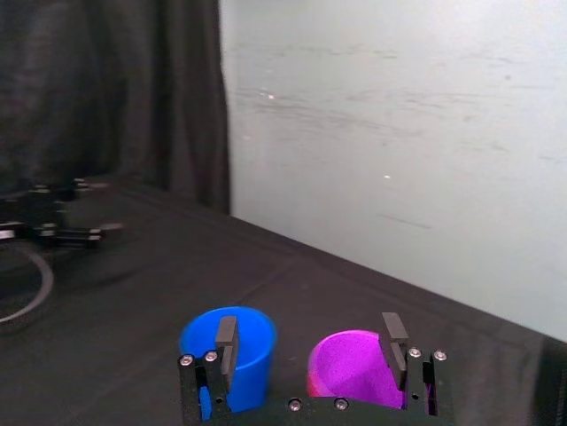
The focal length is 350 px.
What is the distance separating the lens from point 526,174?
0.590 meters

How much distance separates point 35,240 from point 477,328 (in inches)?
18.79

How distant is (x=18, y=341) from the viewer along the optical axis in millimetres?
347

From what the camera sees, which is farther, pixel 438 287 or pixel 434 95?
pixel 438 287

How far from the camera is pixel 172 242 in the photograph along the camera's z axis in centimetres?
54.3

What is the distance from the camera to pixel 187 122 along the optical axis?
0.917 m

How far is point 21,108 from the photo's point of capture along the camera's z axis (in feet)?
2.226

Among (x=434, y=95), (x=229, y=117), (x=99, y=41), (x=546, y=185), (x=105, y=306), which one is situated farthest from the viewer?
(x=229, y=117)

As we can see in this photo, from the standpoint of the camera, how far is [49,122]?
28.20 inches

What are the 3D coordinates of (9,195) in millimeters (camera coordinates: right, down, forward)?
(-567, -47, 706)

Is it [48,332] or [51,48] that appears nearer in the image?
[48,332]

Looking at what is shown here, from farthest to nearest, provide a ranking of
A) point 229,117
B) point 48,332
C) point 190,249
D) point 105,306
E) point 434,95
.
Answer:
1. point 229,117
2. point 434,95
3. point 190,249
4. point 105,306
5. point 48,332

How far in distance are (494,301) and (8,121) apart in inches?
40.01

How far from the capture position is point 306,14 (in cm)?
74.3

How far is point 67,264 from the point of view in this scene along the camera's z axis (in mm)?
478

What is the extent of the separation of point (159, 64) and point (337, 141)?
459 mm

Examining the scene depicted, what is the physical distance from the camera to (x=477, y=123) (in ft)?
2.007

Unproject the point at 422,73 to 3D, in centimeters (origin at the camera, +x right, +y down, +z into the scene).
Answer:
(25.0, -26.9, 64.2)

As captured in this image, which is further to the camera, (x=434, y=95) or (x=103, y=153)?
(x=103, y=153)

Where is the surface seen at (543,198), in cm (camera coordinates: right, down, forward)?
(43.6, -3.4, 58.7)

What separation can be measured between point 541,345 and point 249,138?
77.3 centimetres

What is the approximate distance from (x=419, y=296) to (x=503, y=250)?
12.75 inches

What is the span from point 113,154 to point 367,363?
0.798m
